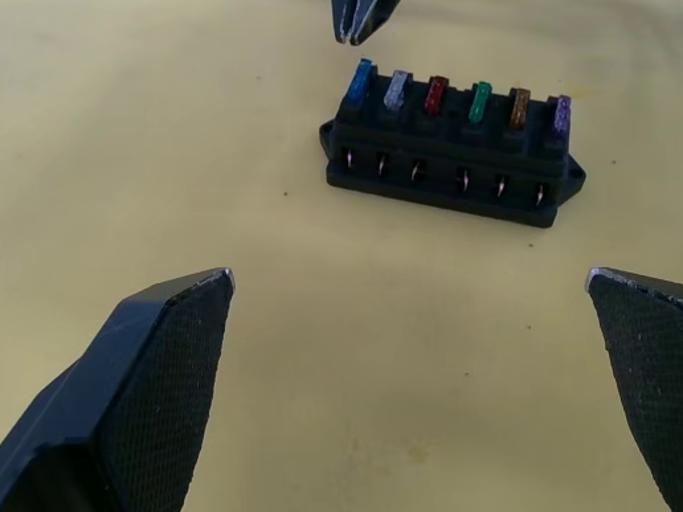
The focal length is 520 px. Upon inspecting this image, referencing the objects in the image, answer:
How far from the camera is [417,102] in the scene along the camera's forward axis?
0.203m

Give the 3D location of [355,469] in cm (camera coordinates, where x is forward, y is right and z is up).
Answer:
(14.6, 0.4, -5.9)

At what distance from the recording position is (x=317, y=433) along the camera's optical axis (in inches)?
5.92

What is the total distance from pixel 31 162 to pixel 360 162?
0.463 ft

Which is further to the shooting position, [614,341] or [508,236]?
[508,236]

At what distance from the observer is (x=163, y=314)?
7.4 centimetres

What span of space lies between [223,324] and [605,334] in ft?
0.238

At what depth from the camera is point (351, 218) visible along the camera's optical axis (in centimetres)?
21.0

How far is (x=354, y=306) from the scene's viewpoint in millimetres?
183

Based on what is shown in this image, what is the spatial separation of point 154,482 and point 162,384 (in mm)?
12

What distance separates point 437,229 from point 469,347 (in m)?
0.054

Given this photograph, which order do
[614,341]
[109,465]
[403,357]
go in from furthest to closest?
[403,357]
[614,341]
[109,465]

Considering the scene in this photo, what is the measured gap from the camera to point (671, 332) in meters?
0.075

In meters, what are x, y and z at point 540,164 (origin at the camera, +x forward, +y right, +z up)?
(0.189, 0.073, 0.034)

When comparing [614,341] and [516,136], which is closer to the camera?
[614,341]

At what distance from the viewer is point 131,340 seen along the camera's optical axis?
0.069 m

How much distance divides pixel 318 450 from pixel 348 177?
0.354 feet

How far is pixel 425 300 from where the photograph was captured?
186 mm

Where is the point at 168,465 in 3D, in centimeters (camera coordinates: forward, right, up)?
(7.3, -2.4, -2.9)

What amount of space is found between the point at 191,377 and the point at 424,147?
14.1 cm

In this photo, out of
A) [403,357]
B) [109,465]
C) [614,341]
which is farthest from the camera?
[403,357]

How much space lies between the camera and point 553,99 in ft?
0.640

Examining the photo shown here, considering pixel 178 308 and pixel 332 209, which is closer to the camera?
pixel 178 308
